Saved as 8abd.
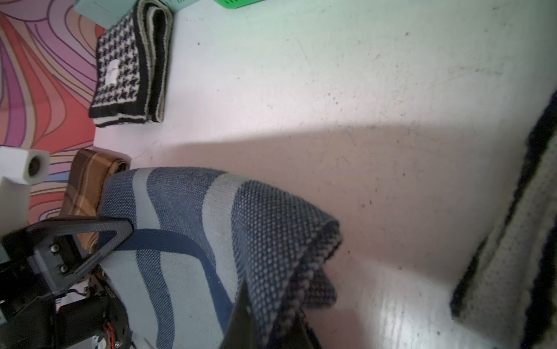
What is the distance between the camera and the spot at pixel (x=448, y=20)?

That's 13.4 centimeters.

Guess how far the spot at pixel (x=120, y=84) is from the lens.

It's about 33.4 centimeters away.

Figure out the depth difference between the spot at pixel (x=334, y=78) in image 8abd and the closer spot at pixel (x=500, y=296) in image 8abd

Approximately 8.2 centimeters.

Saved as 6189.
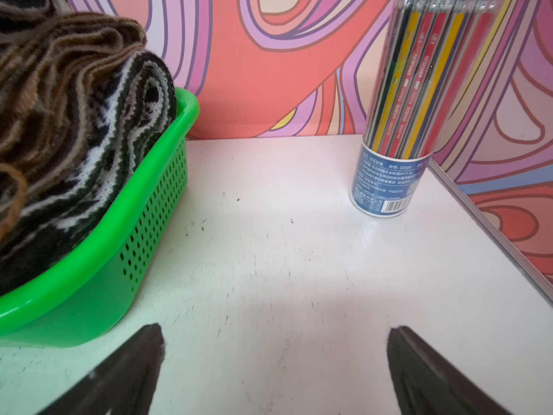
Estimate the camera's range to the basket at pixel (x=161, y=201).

The basket at pixel (x=161, y=201) sits about 21.0 centimeters away.

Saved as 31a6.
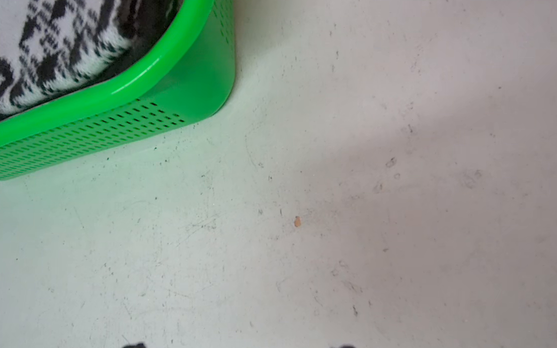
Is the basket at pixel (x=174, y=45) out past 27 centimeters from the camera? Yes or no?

No

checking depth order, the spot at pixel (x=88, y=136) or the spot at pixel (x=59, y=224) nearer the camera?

The spot at pixel (x=88, y=136), by the look of it.

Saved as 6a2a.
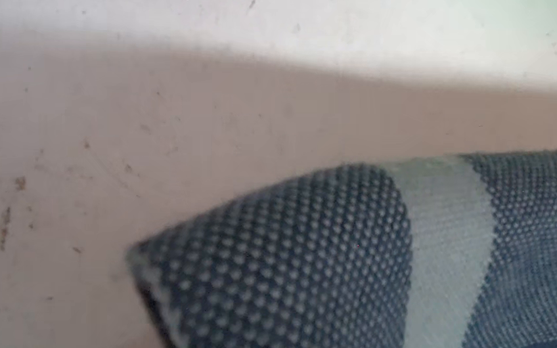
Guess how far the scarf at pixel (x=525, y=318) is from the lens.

Its depth is about 12.5 centimeters.

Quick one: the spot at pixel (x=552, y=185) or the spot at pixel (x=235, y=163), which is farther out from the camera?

The spot at pixel (x=235, y=163) is deeper.

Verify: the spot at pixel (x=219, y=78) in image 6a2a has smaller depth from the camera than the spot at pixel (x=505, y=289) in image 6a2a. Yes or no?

No

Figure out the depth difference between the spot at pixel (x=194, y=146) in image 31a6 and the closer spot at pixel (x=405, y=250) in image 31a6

by 7.4 centimeters

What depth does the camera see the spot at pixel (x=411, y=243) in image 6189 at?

That's 23.7 centimeters.

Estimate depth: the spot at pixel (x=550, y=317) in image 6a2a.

The camera is 13.3 centimeters from the spot at pixel (x=550, y=317) in image 6a2a.

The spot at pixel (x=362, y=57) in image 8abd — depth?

Looks like 16.2 centimeters.

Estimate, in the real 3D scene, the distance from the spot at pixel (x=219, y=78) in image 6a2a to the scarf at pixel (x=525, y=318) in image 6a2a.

My estimate is 12.1 centimeters.

